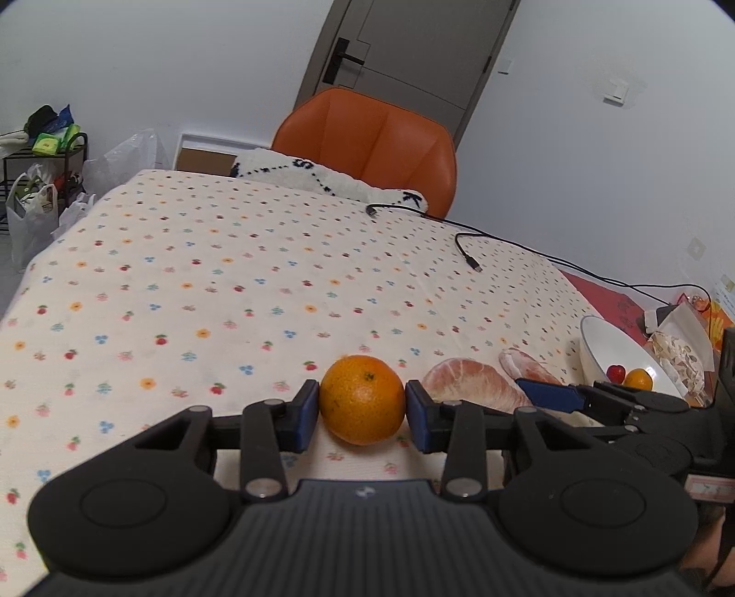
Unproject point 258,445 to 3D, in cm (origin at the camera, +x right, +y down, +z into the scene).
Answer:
(-2.7, 3.4, 7.7)

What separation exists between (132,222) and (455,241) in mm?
394

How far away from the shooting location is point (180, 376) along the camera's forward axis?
0.509ft

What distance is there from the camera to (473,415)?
95mm

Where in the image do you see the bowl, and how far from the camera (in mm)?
[611, 348], 340 mm

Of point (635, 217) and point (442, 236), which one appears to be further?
point (635, 217)

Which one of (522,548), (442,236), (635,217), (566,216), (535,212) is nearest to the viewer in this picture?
(522,548)

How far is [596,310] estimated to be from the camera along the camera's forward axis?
1.689 feet

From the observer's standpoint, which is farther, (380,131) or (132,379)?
(380,131)

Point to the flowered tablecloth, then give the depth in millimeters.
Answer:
[229, 294], 219 millimeters

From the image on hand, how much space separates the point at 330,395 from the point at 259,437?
6.3 cm

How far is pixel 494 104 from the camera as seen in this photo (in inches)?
55.01

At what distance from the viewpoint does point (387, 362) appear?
8.76 inches

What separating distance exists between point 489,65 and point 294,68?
998 millimetres

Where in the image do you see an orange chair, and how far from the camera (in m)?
[367,147], 0.834 m

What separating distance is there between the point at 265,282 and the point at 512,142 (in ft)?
4.801

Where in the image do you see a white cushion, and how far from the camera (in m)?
(321, 182), 0.742 m

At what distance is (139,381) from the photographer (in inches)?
5.57

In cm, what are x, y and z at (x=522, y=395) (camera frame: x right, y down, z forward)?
(10.7, 6.0, 21.3)

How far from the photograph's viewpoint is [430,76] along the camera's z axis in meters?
1.381

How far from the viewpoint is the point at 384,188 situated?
85.3 cm
